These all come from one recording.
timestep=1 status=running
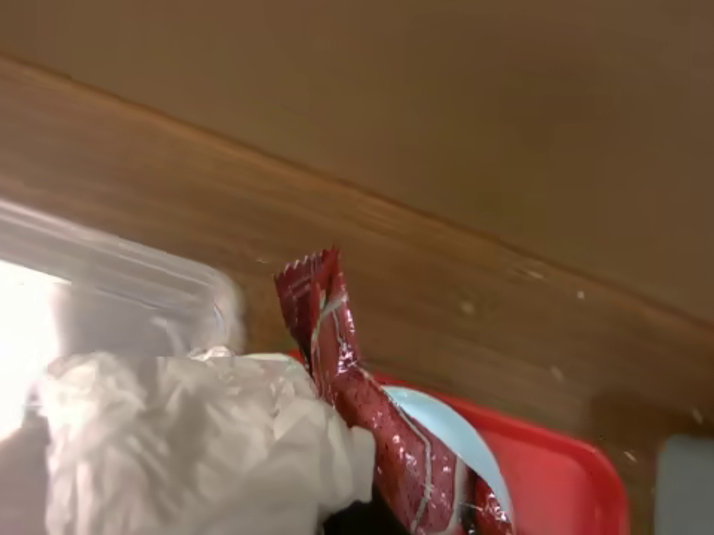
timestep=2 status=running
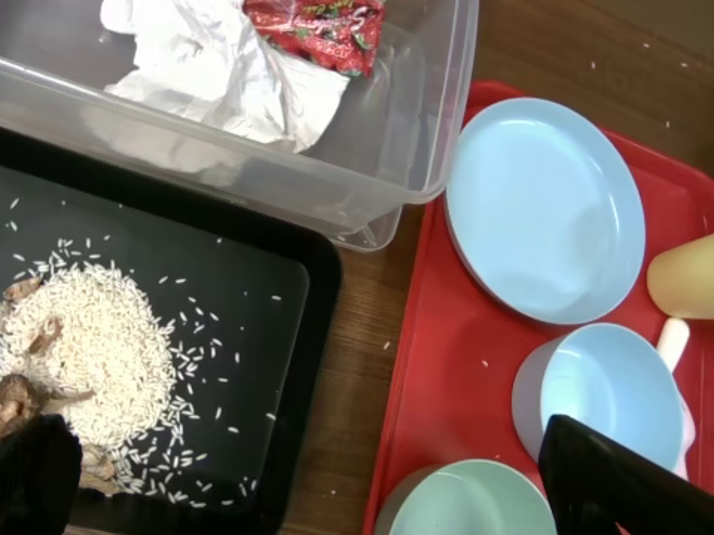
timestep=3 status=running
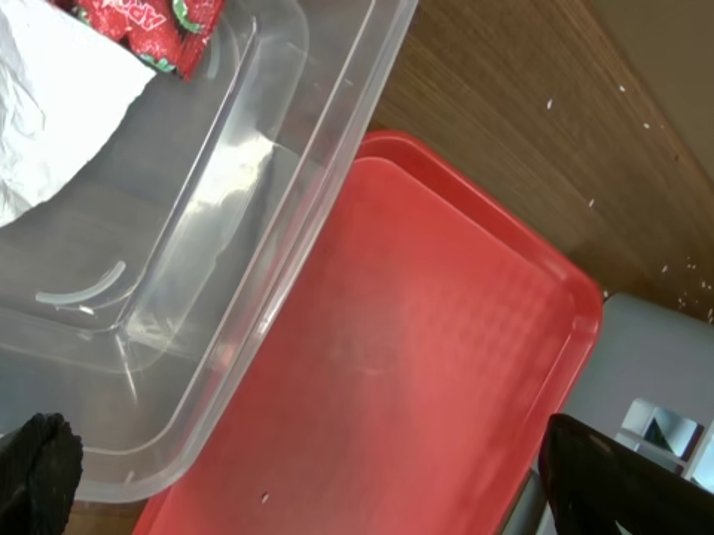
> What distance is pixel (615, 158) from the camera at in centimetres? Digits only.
39.0
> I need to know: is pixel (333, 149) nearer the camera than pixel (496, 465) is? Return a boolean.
true
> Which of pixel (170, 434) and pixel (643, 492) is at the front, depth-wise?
pixel (643, 492)
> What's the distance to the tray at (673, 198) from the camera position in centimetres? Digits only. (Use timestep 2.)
47.4
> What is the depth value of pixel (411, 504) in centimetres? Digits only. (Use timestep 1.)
8.8
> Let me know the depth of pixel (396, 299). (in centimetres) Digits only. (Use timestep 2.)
35.4
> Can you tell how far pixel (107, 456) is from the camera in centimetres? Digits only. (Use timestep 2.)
26.4
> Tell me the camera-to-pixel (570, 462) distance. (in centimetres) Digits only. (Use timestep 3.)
8.8
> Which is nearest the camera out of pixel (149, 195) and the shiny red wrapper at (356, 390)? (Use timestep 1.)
shiny red wrapper at (356, 390)
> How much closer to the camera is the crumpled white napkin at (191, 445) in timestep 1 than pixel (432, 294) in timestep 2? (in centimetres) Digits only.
28.7
